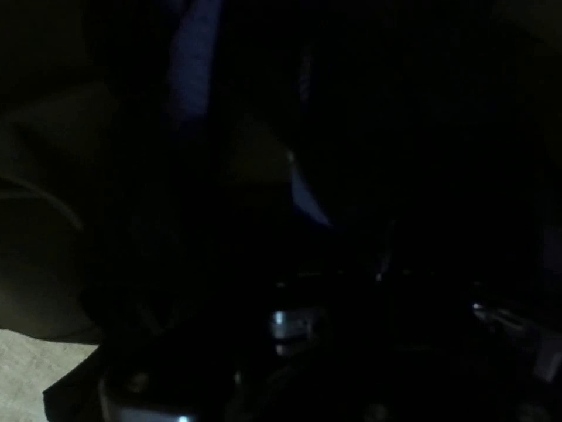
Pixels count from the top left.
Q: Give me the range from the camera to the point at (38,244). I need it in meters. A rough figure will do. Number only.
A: 0.14
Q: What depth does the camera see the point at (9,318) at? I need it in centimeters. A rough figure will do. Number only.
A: 17
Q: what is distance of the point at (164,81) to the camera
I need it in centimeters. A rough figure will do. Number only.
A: 13
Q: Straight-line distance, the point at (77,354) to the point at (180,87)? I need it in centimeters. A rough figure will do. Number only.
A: 16
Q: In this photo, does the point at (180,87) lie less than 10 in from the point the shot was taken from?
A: yes
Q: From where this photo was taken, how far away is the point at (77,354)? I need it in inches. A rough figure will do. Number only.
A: 8
